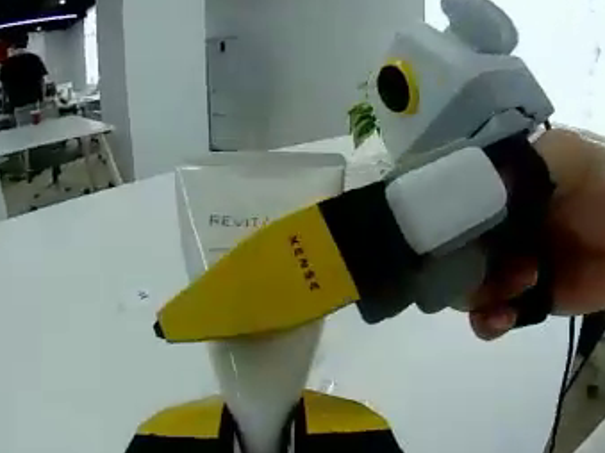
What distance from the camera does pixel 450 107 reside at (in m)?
0.138

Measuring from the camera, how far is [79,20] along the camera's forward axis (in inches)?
182.69

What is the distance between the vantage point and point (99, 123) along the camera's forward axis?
226.6 centimetres

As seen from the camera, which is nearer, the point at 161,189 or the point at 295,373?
the point at 295,373

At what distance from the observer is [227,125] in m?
3.622

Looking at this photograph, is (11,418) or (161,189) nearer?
(11,418)

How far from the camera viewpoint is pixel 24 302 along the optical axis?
503mm

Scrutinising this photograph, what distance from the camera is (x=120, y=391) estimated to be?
381 millimetres

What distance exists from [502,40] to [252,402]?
166 millimetres

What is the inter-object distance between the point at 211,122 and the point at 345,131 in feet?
5.243

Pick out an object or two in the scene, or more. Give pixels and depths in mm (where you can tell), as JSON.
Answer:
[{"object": "white skincare tube", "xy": [223, 195]}, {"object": "white table", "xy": [41, 343], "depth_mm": 428}, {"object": "white pillar", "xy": [154, 31], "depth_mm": 2303}]

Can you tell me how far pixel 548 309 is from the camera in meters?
0.137

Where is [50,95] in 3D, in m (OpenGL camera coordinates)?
(-3.194, 1.722, -3.860)

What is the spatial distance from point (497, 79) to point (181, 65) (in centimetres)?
287.0

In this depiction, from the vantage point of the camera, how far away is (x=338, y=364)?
1.480ft

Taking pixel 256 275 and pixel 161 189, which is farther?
pixel 161 189

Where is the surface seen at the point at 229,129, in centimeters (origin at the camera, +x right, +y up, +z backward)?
(-71.3, 96.8, -361.3)

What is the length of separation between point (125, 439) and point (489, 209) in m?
0.398
